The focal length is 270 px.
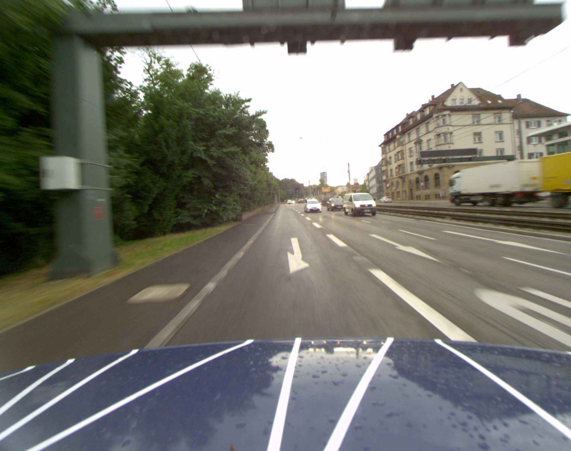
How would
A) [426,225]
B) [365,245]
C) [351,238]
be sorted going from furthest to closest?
[426,225]
[351,238]
[365,245]

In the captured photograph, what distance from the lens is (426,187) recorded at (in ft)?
176

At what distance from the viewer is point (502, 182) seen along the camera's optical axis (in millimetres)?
23225

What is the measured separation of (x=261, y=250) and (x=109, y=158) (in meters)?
5.21

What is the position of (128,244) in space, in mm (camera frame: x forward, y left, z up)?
(12871, 7095, -842)

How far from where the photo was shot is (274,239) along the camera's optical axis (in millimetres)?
11793

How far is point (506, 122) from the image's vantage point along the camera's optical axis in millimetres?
45874

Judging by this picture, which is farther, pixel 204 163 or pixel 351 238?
pixel 204 163

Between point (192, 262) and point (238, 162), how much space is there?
13.6 metres

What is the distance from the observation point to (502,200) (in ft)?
77.4

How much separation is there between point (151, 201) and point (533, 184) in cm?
2706

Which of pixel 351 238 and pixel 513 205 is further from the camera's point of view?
pixel 513 205

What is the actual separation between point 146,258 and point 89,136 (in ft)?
12.7

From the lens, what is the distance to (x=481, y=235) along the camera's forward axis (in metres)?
10.8

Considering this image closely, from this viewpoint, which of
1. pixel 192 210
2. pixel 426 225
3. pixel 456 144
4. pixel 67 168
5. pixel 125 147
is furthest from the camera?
pixel 456 144

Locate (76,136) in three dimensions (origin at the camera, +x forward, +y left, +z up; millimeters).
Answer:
(5773, 4355, 1873)

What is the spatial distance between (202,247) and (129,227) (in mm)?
3342

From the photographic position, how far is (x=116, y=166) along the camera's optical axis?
7788 mm

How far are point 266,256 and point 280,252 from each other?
755 mm

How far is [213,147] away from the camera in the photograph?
16790 millimetres

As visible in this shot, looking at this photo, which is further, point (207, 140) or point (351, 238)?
point (207, 140)

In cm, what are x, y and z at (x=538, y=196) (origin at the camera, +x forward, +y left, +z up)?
(2079, -2042, 236)

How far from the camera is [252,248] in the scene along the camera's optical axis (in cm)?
971
